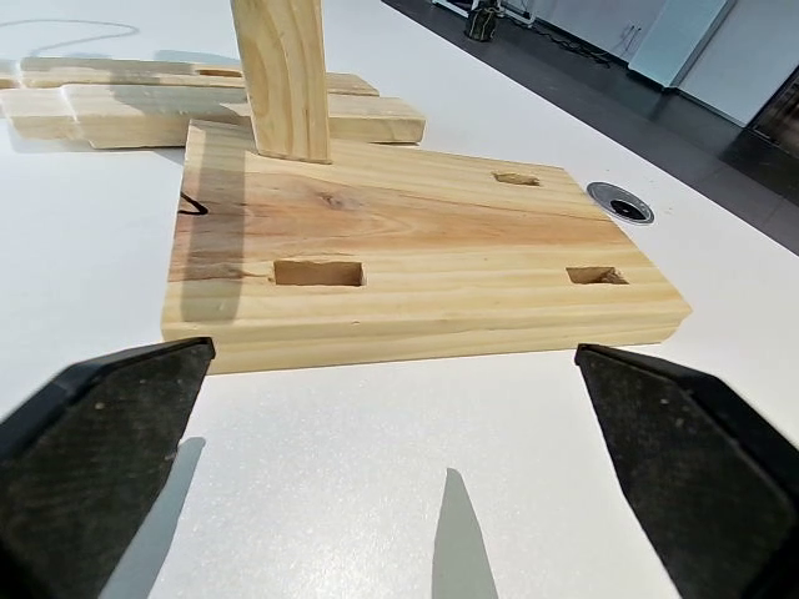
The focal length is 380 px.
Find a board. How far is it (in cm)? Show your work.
Location: (411, 256)
Endpoints: (173, 242), (690, 309)
Apparent size = sqrt((690 - 173)**2 + (309 - 242)**2) = 521 px
True size ~ 23.5 cm
Depth = focal length * true size / apparent size = 380 * 23.5 / 521 = 17.1 cm
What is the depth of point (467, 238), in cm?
18.1
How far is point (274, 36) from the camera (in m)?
0.153
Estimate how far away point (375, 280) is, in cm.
14.7
